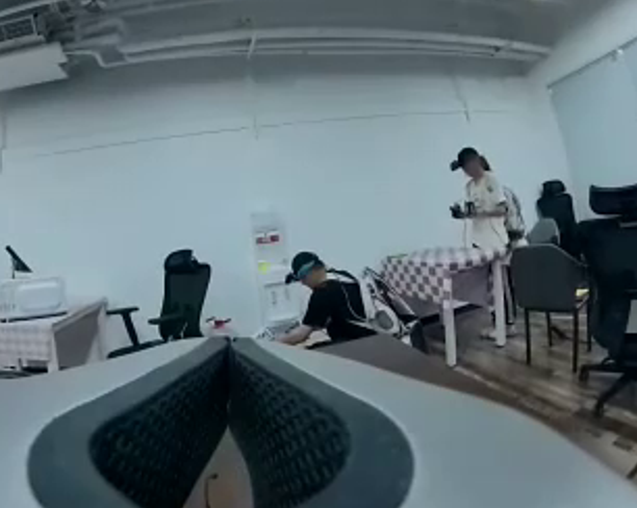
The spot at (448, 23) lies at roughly 3.06 metres from the camera.
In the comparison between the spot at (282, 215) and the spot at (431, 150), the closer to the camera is the spot at (282, 215).
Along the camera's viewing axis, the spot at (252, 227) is 2.59 metres out.
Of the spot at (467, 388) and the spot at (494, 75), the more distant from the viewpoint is the spot at (494, 75).
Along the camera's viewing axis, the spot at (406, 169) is 3.12 metres out.
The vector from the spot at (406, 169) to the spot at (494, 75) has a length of 2.02 metres.
